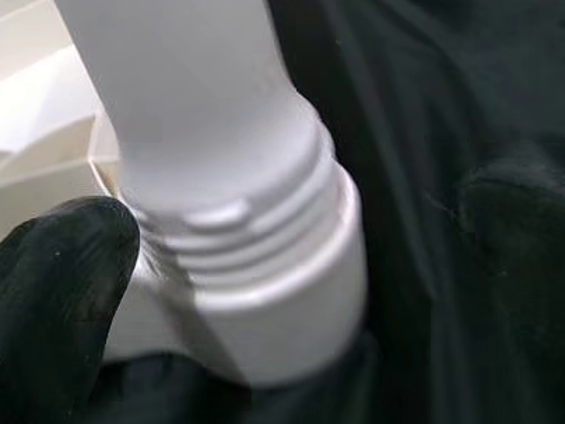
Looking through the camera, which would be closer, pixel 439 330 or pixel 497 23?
pixel 439 330

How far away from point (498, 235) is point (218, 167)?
0.05 metres

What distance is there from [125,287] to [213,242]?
22 mm

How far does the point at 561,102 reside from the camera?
7.43 inches

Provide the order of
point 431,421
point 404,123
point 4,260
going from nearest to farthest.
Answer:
1. point 4,260
2. point 431,421
3. point 404,123

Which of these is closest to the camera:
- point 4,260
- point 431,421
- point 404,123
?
point 4,260

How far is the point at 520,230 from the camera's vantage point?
0.08m

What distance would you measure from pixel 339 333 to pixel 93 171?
70 mm

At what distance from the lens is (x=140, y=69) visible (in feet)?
0.31

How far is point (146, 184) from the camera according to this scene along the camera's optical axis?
0.11 meters

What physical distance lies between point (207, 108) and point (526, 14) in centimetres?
19.2

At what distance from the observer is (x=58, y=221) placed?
0.264ft

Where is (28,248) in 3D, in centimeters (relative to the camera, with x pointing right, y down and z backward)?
(-3.3, 0.5, -7.3)

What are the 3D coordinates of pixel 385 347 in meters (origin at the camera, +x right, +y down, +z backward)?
(0.023, 0.031, -0.134)

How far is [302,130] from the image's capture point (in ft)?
0.37

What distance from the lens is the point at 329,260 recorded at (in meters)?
0.12

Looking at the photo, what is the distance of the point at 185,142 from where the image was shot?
104mm

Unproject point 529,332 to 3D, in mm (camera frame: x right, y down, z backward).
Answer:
(35, 17, -84)

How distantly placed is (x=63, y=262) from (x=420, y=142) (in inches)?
5.26

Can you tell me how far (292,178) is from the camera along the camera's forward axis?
0.366ft

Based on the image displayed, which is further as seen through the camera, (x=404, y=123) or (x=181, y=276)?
(x=404, y=123)

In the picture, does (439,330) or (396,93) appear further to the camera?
(396,93)

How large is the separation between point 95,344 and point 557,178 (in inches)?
2.82
